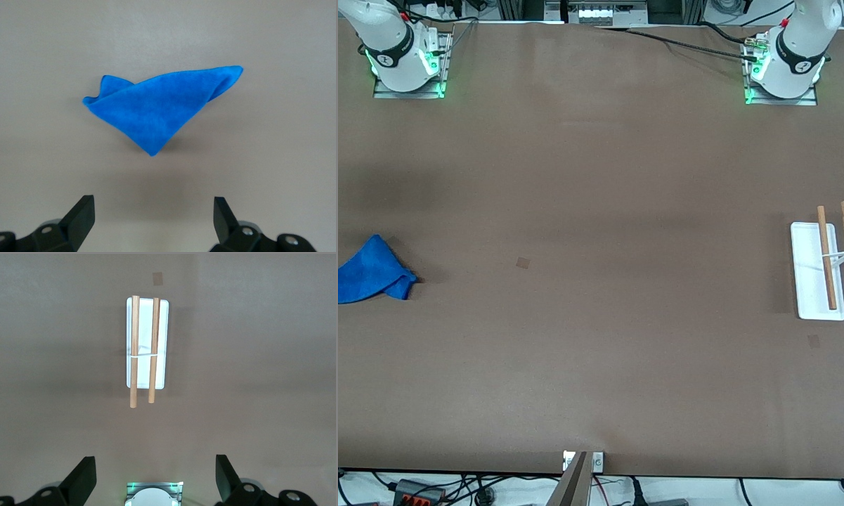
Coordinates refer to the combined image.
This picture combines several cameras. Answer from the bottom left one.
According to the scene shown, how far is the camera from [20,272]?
1.559 feet

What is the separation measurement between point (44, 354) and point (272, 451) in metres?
0.767

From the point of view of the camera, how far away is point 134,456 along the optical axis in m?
0.660

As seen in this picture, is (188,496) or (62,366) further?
(188,496)

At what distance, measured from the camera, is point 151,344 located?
0.448 m

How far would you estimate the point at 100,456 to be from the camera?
653 mm

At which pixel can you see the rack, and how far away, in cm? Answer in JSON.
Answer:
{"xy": [145, 348], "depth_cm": 54.3}

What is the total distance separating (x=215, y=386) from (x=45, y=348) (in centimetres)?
47.8

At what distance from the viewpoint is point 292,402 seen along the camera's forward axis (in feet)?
2.072

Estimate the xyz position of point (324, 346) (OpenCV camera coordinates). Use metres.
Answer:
(0.446, -0.102, 0.580)

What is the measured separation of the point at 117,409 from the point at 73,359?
185 millimetres

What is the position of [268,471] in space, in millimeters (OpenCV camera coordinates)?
(349, 317, 715)

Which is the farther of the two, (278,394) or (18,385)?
(278,394)

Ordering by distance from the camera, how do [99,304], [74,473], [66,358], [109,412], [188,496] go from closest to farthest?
[74,473]
[99,304]
[66,358]
[109,412]
[188,496]

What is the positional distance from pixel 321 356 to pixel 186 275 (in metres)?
0.456

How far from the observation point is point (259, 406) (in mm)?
629

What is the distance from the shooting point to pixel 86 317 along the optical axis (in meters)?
0.515

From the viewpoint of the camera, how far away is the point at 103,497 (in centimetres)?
70.7
